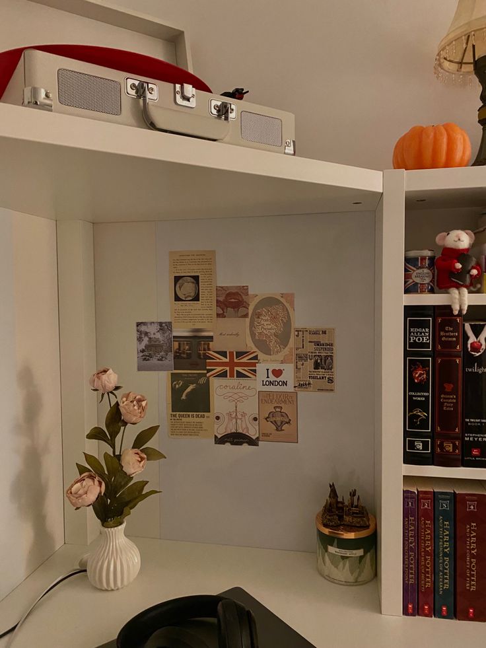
* **the white plush mouse toy depth estimate:** 4 feet
* **the dark red hardcover book located at column 448, row 388 depth value:** 4 feet
* **the black headphones camera range:** 4 feet
* **point column 30, row 220 distance from viewpoint:** 4 feet
* **line length point column 1, row 449 to the dark red hardcover book located at column 448, row 388:** 2 feet
* **depth to the hardcover book located at column 418, row 385:** 4 feet
